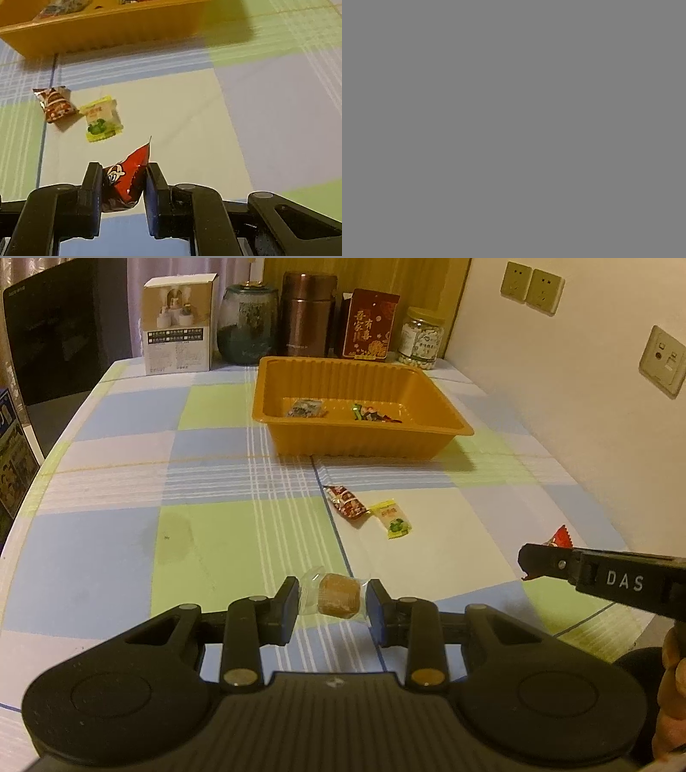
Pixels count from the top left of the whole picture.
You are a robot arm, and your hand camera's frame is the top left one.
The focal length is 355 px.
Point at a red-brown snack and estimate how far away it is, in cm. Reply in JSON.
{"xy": [55, 106], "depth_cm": 33.0}
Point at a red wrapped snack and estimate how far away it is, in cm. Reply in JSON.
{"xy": [126, 176], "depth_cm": 12.8}
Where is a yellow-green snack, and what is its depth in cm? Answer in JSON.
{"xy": [101, 120], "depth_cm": 31.0}
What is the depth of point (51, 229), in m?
0.073
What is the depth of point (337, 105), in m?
0.273
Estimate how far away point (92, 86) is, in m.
0.364
